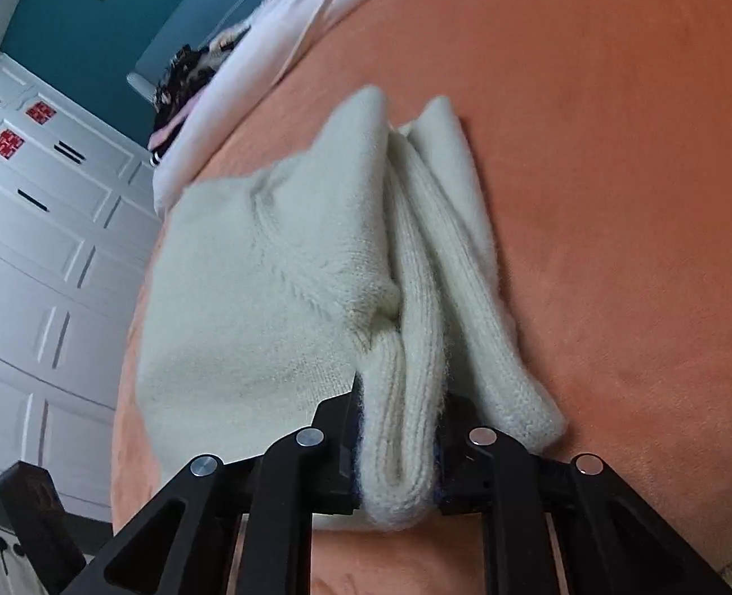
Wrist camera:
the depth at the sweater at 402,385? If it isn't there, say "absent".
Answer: 10.3 centimeters.
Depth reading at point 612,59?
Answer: 15.2 centimeters.
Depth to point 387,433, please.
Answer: 8.9 centimeters.
